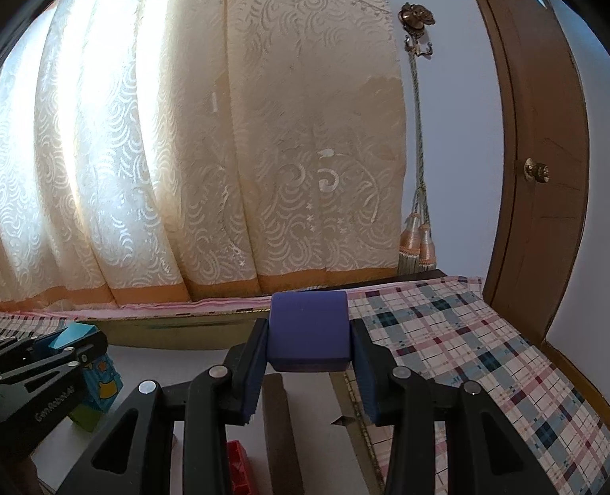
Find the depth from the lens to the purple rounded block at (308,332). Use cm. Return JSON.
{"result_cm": 10.7}
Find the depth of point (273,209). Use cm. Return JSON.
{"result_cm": 28.9}
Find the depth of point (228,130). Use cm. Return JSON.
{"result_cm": 24.1}
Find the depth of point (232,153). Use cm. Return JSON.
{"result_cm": 25.4}
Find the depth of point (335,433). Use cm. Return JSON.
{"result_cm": 13.6}
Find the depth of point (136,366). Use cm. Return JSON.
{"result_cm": 18.7}
